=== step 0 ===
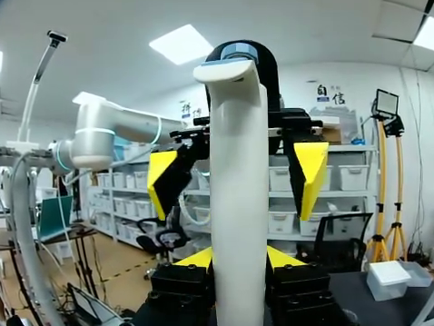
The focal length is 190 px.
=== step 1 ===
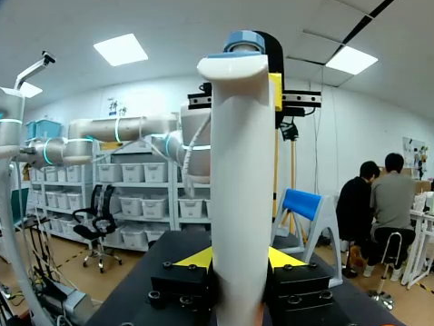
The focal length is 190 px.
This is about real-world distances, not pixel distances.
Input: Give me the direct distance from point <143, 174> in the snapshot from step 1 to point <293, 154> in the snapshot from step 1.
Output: Around 189cm, point to point.
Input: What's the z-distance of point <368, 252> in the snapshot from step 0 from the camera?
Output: I'd estimate 123cm.
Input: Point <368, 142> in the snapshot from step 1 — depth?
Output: 268cm.
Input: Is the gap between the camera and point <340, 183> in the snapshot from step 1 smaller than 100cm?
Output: No.
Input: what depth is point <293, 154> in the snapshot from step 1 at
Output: Point <293, 154> in the snapshot from step 1 sits about 228cm away.
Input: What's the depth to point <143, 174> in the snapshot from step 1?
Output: The camera is 229cm from point <143, 174> in the snapshot from step 1.
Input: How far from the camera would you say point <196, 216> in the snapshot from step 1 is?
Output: About 219cm.
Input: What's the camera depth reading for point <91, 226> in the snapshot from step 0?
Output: That's 352cm.
